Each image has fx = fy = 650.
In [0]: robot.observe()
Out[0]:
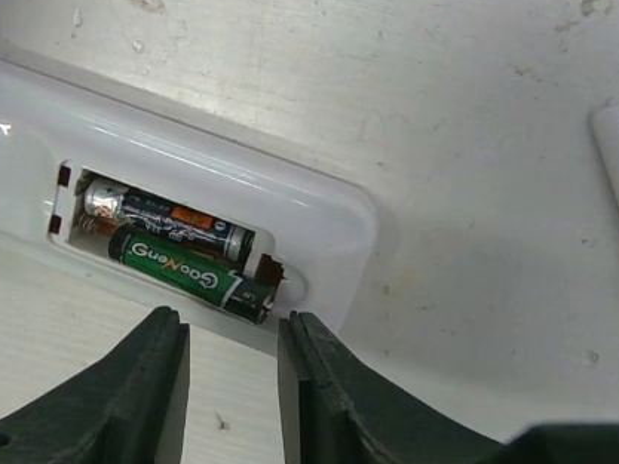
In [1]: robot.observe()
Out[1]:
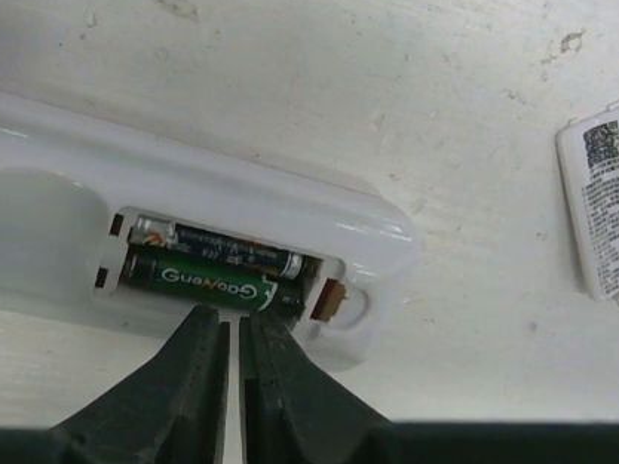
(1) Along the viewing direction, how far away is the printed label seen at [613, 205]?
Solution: roughly 19.6 centimetres
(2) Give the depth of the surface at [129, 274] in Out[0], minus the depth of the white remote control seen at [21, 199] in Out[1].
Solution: 3.4 centimetres
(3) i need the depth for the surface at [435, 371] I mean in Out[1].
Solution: roughly 20.8 centimetres
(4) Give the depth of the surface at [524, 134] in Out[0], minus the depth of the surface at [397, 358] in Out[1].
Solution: -4.5 centimetres
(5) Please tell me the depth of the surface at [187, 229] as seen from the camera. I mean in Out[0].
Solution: roughly 15.5 centimetres
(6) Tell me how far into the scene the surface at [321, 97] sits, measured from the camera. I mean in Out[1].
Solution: roughly 16.2 centimetres
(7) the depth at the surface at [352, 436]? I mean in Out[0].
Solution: roughly 7.6 centimetres
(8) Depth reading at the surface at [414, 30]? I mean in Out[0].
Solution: roughly 15.2 centimetres
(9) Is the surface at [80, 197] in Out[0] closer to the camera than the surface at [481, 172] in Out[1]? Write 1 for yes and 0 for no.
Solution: 1
